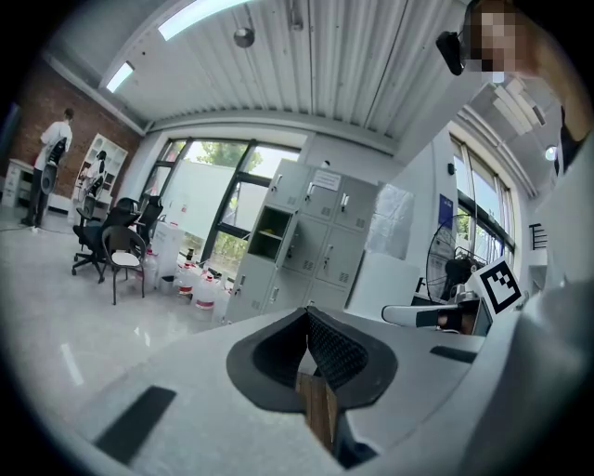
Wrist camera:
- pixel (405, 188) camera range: 1.503m
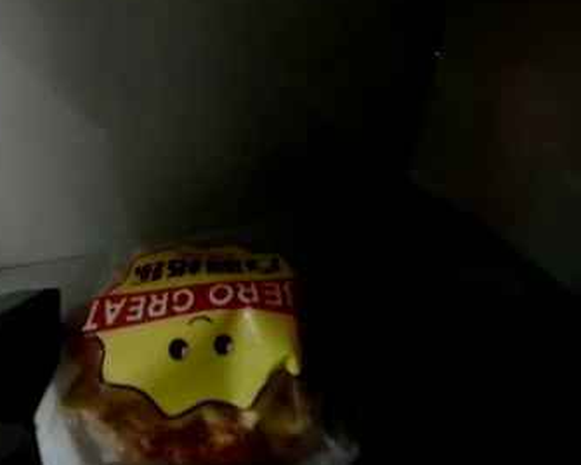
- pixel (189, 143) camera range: 0.102m
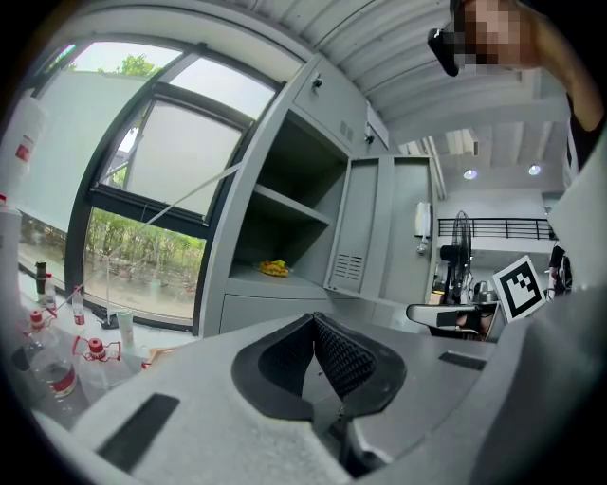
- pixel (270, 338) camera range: 0.069m
